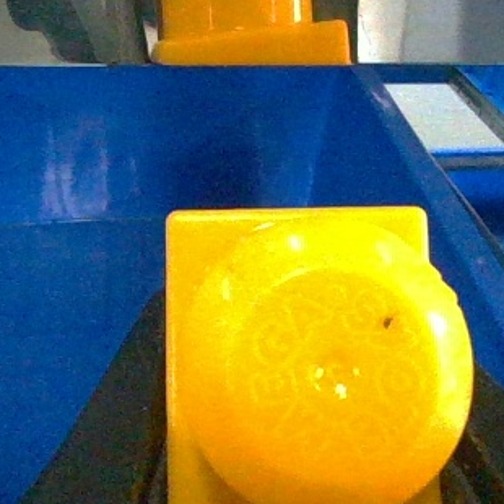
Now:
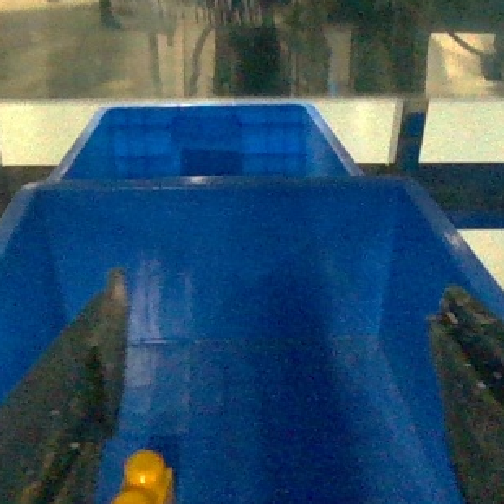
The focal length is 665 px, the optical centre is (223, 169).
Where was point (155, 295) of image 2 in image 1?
[66, 172]
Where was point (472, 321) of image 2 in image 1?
on the gripper
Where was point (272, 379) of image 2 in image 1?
hidden
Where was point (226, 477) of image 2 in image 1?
hidden
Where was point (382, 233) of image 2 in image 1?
[318, 103]
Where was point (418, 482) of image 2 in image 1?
hidden
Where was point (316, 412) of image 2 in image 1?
hidden
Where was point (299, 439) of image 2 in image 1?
hidden
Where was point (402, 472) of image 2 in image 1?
hidden
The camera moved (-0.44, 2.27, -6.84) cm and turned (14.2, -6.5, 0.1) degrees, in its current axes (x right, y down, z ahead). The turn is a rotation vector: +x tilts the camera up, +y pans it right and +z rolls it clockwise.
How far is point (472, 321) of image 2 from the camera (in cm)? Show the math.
In image 1: it moves with the camera, so can't triangulate
Depth by eye ≈ 8.8 cm
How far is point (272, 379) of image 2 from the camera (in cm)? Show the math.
In image 1: hidden, so can't triangulate
Depth by eye ≈ 60.2 cm
